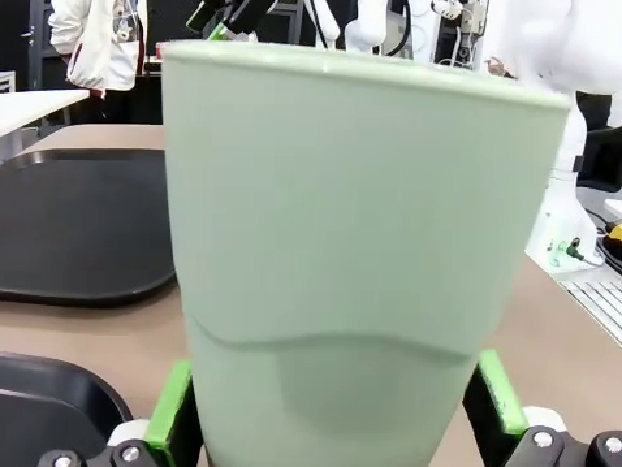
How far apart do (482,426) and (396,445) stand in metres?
0.04

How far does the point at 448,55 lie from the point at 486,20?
56.3cm

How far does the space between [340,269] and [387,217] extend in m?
0.01

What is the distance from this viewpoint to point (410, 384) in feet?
0.26

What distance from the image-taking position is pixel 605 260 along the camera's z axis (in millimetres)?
739

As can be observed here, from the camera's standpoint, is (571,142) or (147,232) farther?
(571,142)

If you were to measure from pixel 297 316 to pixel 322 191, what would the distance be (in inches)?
0.84

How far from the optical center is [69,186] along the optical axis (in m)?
0.45

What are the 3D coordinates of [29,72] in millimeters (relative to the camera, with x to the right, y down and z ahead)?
(-2963, -1680, 4120)

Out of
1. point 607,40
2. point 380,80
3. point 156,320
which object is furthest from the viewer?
point 607,40

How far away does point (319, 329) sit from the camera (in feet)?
0.24

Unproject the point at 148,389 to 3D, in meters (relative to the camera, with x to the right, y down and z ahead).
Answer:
(-0.081, 0.077, 0.215)

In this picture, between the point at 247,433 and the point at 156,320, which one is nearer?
the point at 247,433

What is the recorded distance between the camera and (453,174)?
0.06 metres

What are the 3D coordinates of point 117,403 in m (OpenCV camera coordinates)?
(-0.085, 0.074, 0.185)

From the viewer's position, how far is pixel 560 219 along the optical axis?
672 mm

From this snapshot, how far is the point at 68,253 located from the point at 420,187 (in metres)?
0.33

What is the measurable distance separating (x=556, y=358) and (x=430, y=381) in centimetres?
23.2

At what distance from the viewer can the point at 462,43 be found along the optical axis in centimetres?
451.4

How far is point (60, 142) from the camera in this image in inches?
24.99

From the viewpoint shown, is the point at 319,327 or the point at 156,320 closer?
the point at 319,327

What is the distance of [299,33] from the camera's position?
4775mm

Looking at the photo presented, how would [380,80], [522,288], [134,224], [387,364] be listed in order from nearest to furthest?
[380,80] < [387,364] < [522,288] < [134,224]
